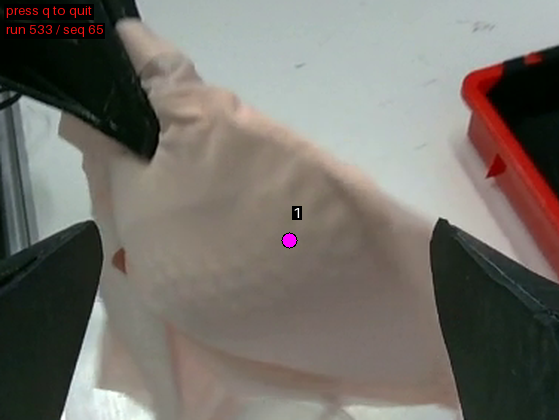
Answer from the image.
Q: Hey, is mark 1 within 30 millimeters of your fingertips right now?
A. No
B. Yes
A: B
